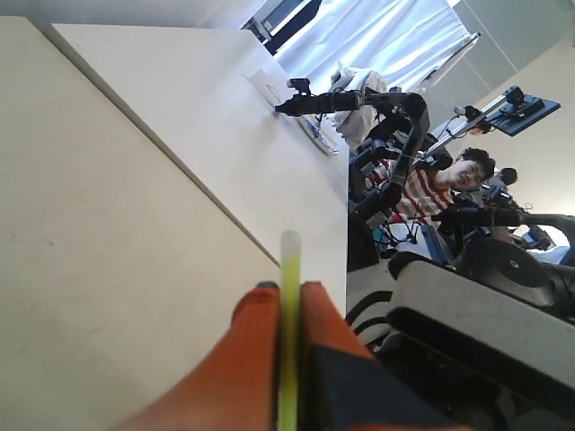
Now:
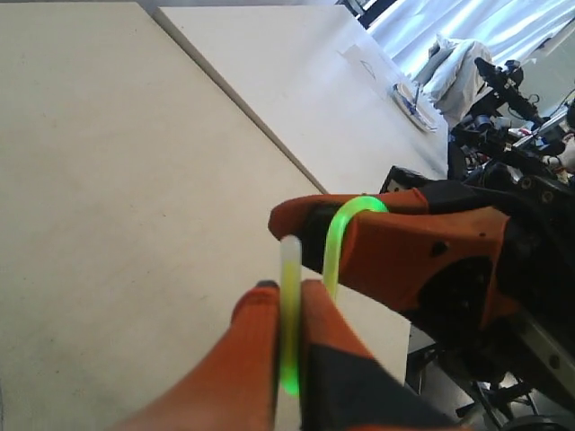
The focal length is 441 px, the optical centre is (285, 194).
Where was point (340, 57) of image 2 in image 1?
[246, 81]
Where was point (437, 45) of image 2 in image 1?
[338, 73]
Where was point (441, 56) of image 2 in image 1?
[342, 82]
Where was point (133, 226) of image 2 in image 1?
[15, 258]
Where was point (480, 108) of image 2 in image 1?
[377, 132]
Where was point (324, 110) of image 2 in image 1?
[230, 133]
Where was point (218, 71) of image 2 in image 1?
[117, 92]
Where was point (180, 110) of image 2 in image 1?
[73, 132]
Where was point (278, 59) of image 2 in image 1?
[182, 82]
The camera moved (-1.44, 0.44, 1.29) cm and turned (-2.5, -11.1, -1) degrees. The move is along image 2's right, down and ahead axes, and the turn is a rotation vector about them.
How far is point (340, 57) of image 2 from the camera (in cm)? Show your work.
In image 1: (246, 81)
Lens distortion: small
With the camera's turn undone = (246, 81) rotated by (2.5, 11.1, 1) degrees = (334, 60)
Shift in x = 334 - 340 = -6 px, too small to triangulate
Depth ≈ 122.2 cm
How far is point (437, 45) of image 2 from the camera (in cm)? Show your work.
In image 1: (338, 73)
Lens distortion: small
With the camera's turn undone = (338, 73) rotated by (2.5, 11.1, 1) degrees = (432, 48)
Shift in x = 432 - 437 = -5 px, too small to triangulate
Depth ≈ 209.2 cm
